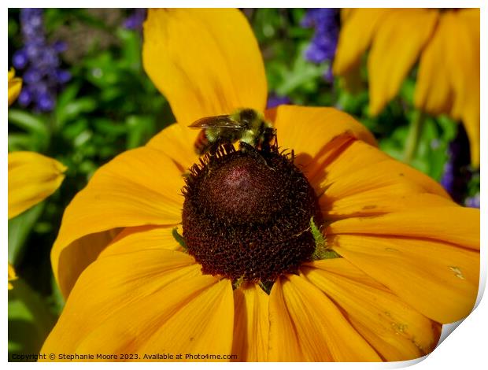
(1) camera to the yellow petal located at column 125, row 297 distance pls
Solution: Approx. 15.0 cm.
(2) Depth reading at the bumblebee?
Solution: Approx. 14.9 cm.
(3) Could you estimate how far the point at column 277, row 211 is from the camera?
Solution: Approx. 14.8 cm.
